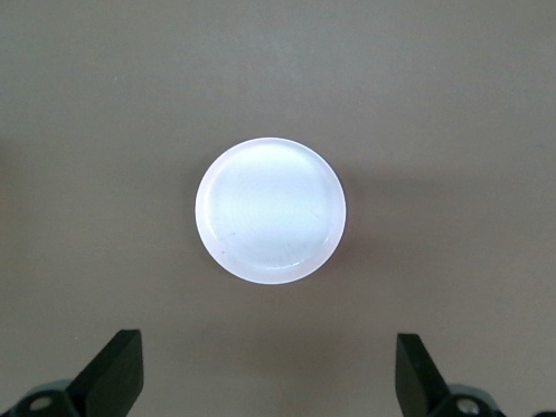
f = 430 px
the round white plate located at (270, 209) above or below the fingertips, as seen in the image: Above
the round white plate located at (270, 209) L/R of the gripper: Left
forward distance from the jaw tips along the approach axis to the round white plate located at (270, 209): 38 cm
